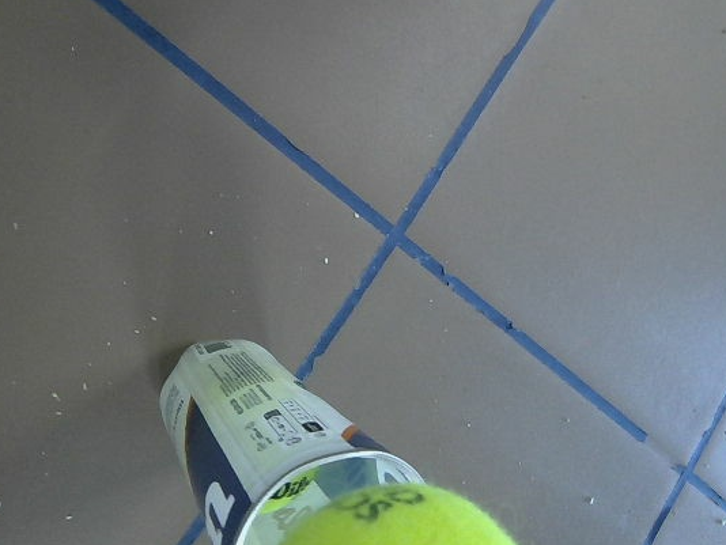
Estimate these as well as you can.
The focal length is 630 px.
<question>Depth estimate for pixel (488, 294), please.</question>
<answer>Looks like 47.8cm.</answer>
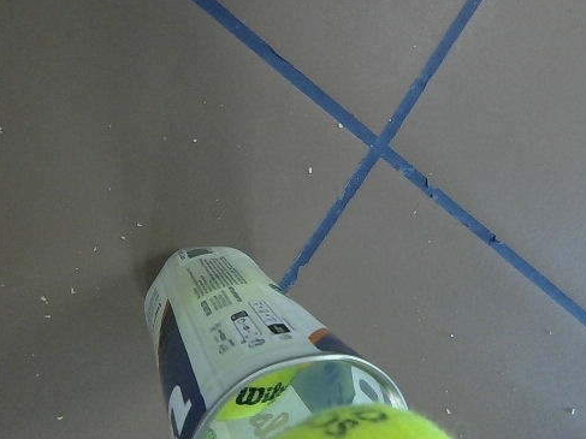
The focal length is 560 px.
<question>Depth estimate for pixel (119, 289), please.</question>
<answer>Looks like 35.4cm.</answer>
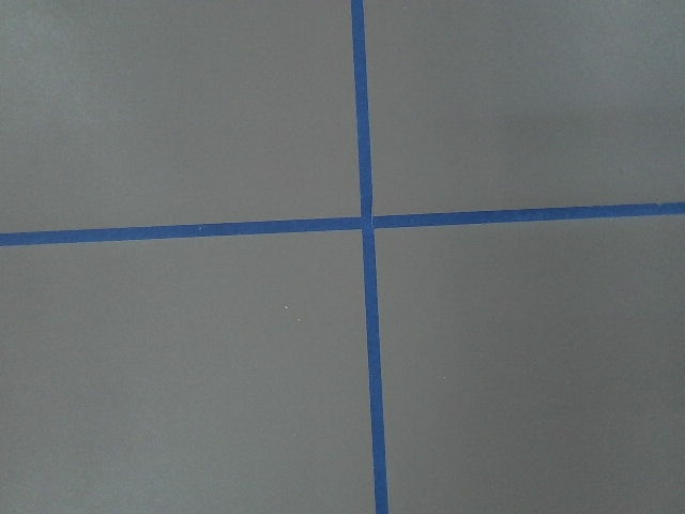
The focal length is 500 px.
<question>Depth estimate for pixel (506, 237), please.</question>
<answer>Looks like 40.6cm.</answer>
